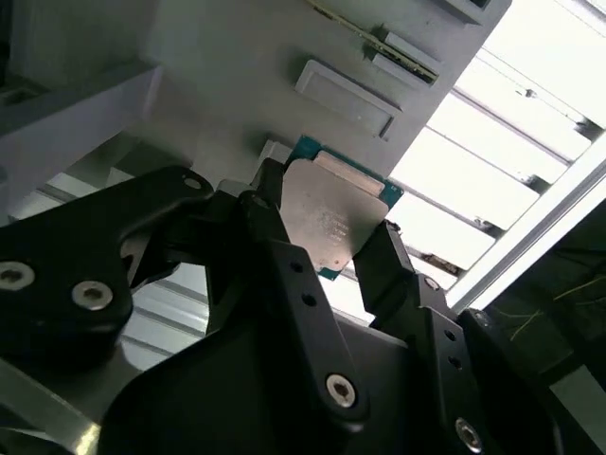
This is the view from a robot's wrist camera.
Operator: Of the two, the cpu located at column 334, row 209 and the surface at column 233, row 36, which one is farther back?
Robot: surface at column 233, row 36
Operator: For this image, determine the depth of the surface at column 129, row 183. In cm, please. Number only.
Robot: 9.1
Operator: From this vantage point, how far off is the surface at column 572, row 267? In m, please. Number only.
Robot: 1.215
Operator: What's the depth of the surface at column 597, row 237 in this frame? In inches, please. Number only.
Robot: 44.4
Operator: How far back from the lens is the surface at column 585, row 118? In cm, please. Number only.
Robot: 21.3
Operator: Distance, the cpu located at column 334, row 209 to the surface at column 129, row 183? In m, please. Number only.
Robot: 0.076
